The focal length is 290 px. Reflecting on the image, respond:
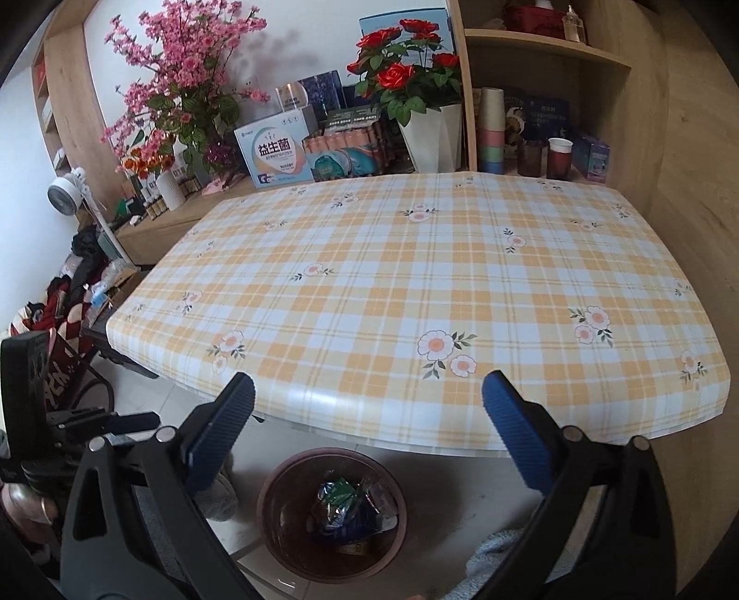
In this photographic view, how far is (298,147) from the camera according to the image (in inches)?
29.78

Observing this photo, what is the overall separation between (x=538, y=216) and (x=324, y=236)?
396mm

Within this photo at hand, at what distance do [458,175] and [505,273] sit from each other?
0.354 meters

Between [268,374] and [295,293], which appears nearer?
[268,374]

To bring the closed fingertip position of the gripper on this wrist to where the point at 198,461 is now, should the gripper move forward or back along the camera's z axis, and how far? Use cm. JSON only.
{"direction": "back", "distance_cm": 6.6}

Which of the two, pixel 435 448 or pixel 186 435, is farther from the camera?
pixel 435 448

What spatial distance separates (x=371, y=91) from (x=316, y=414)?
0.642 metres

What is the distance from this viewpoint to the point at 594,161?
0.528 metres

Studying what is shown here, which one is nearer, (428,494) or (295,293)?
(295,293)

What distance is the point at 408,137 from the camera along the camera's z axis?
0.624m

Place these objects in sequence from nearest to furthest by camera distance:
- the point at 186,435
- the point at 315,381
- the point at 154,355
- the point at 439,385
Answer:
the point at 186,435, the point at 439,385, the point at 315,381, the point at 154,355

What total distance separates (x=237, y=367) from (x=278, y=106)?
3.510 feet

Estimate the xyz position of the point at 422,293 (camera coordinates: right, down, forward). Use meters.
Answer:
(0.067, -0.004, 0.357)

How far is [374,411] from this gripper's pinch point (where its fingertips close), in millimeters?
153

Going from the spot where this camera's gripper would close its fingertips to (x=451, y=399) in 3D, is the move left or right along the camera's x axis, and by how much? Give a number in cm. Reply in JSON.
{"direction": "right", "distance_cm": 7.7}

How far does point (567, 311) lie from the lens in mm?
289

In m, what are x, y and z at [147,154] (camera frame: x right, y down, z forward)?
(-0.722, -0.461, 0.622)

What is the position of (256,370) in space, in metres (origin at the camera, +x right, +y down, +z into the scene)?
(-0.136, 0.090, 0.316)

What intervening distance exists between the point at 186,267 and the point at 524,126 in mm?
995

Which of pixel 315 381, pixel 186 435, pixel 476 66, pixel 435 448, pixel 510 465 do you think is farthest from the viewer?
pixel 476 66

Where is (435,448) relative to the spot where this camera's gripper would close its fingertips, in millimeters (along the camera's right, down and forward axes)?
(62, 109, 110)

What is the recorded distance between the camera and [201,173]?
115.4 cm

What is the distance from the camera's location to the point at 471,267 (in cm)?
37.3

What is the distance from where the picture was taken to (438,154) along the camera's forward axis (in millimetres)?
624

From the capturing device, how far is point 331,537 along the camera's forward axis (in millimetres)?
443

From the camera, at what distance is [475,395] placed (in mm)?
248

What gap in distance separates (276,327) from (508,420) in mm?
325
